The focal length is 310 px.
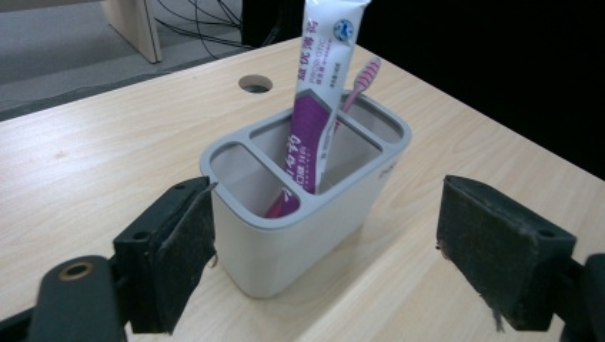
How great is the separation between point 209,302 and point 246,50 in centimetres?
175.5

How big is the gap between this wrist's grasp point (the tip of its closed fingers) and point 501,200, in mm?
54

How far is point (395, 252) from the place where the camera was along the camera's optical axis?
0.291 meters

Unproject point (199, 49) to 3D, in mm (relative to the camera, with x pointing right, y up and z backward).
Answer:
(-589, 695, -1752)

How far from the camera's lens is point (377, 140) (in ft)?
0.721

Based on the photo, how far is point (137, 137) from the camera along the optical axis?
0.345 m

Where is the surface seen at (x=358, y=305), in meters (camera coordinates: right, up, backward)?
(0.046, -0.110, -0.252)

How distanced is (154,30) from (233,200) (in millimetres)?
1664

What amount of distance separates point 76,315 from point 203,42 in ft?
6.517

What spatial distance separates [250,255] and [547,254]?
0.155 meters

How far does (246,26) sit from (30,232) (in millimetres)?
1647

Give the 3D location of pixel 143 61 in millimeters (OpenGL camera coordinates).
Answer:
(-830, 570, -1604)

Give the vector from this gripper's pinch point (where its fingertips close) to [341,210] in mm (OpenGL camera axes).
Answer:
(17, -19, -95)

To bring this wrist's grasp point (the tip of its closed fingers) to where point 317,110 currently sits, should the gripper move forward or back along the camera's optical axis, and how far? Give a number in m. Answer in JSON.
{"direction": "forward", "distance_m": 0.100}

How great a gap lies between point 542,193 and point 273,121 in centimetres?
35.7

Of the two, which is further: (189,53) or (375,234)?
(189,53)

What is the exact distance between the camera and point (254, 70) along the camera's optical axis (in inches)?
18.80

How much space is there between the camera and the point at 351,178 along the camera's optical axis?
189mm

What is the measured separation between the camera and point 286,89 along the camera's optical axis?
0.454 meters

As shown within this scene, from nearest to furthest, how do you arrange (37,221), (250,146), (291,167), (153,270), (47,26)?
1. (153,270)
2. (250,146)
3. (291,167)
4. (37,221)
5. (47,26)

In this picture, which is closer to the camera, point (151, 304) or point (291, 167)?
point (151, 304)

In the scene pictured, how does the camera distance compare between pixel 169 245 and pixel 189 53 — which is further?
pixel 189 53

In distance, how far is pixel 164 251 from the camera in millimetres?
67

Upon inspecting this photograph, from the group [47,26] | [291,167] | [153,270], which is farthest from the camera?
[47,26]

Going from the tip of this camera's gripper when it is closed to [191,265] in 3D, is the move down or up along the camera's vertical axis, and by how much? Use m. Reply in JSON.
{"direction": "down", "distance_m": 0.018}

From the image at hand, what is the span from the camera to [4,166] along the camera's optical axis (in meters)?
0.293

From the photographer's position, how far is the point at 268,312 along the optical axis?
23.8cm
